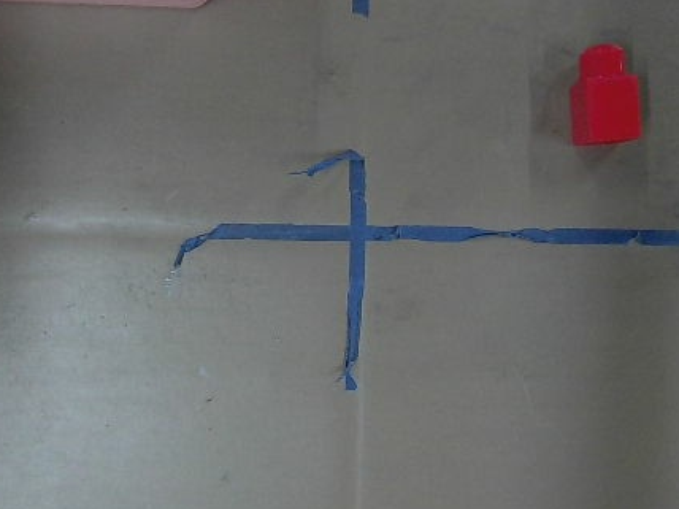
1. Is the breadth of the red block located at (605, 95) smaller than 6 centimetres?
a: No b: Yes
b
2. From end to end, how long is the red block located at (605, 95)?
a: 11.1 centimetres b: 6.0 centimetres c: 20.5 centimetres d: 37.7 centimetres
b
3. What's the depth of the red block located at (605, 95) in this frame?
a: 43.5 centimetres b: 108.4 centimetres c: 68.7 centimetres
a
